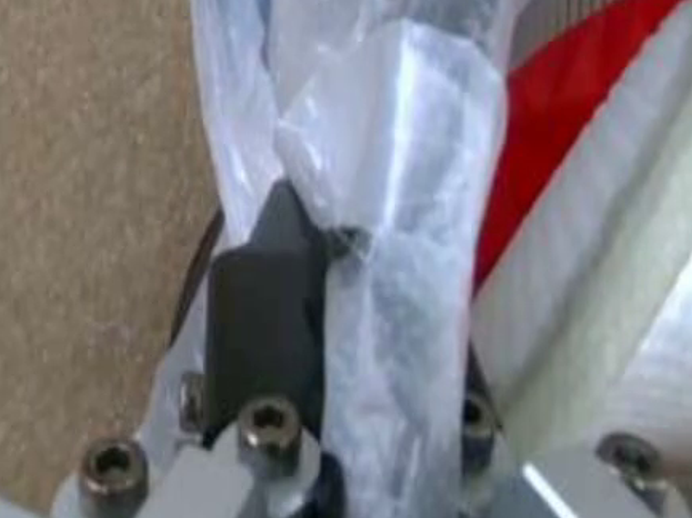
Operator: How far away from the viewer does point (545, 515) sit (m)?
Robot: 0.092
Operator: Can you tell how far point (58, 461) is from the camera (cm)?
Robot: 38.1
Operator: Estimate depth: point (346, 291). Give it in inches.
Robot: 4.5
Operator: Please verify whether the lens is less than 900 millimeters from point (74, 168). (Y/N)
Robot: Y
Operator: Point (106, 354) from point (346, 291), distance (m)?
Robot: 0.313
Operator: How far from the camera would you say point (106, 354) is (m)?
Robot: 0.400
